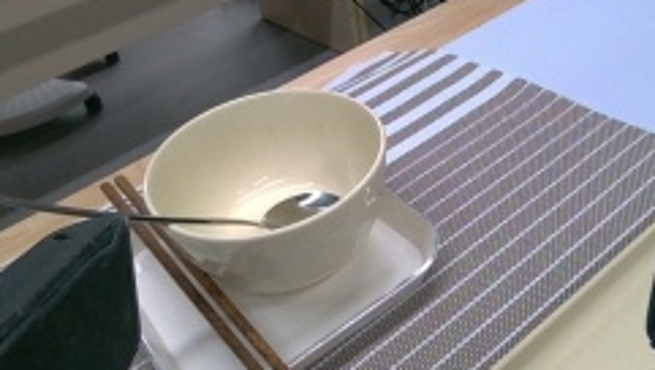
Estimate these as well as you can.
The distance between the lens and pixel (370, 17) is 178.4cm.
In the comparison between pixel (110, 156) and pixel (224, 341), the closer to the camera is pixel (224, 341).
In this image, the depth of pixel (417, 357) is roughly 26.5cm.
